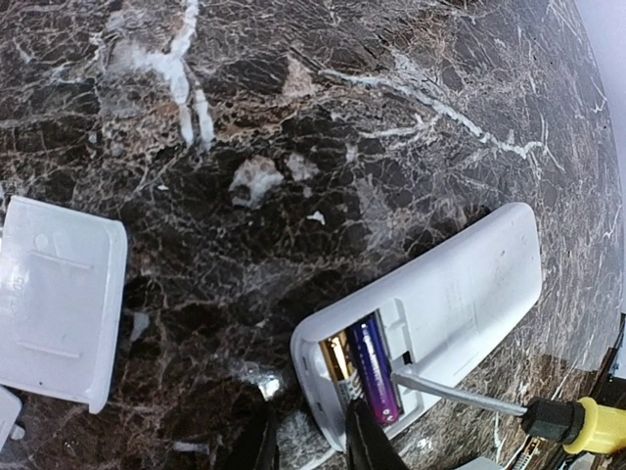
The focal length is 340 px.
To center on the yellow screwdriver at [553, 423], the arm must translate right.
